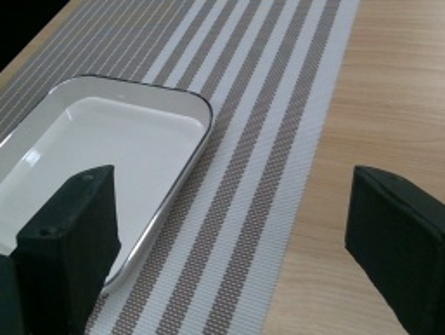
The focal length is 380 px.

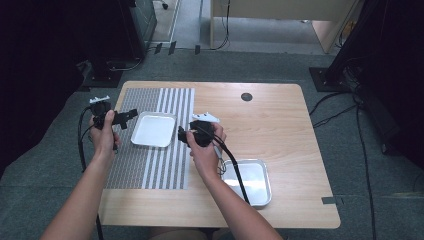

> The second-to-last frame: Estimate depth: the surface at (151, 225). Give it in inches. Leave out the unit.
7.9
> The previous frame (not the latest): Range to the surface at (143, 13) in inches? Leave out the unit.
14.5
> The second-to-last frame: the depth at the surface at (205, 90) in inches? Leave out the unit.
11.0
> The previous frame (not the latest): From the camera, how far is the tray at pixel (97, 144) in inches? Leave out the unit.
10.7
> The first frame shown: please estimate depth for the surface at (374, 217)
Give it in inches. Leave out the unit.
3.6
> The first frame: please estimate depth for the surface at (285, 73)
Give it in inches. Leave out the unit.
10.6
